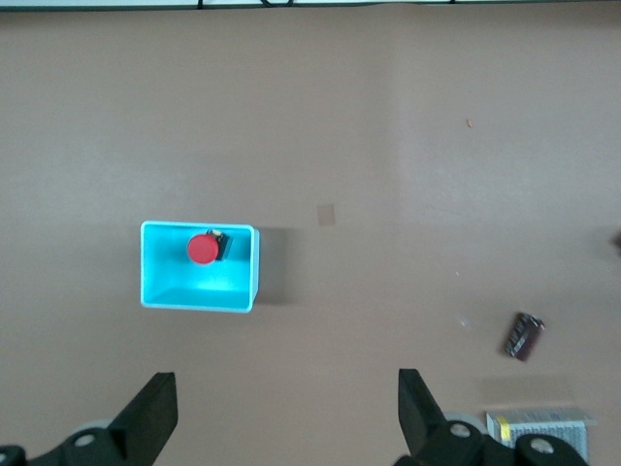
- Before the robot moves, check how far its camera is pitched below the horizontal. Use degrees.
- approximately 85 deg
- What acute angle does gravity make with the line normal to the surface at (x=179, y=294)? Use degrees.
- approximately 83 deg
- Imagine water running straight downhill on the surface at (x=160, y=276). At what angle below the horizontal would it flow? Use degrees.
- approximately 86 deg
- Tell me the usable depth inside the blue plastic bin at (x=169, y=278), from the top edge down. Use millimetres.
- approximately 68 millimetres
